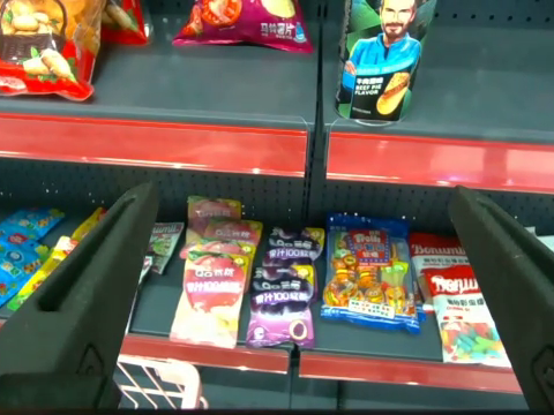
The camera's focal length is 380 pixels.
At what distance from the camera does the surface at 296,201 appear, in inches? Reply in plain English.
30.1 inches from the camera.

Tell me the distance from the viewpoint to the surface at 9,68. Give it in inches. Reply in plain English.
It's about 13.6 inches away.

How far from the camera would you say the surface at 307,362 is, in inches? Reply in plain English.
Looks like 23.6 inches.

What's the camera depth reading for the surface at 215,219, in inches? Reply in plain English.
30.6 inches or so.

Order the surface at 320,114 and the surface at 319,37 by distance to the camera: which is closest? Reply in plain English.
The surface at 320,114 is nearer.

